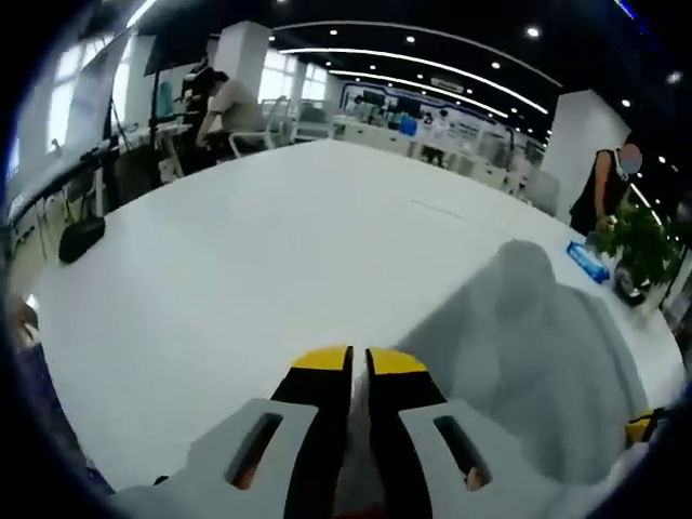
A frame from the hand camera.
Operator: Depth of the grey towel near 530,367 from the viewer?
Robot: 15.6 centimetres
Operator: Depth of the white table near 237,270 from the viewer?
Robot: 21.1 centimetres
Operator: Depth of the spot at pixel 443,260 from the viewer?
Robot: 29.7 centimetres
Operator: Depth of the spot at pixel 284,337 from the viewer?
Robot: 16.2 centimetres
